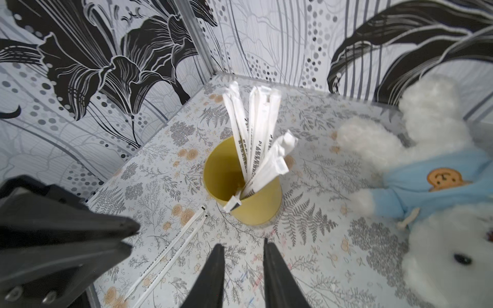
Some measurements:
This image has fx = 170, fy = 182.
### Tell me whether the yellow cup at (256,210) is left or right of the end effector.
Right.

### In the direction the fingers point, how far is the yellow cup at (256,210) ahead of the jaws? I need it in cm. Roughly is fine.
Around 14 cm.

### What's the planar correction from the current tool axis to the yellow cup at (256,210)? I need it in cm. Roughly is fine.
2 cm right, 10 cm down.

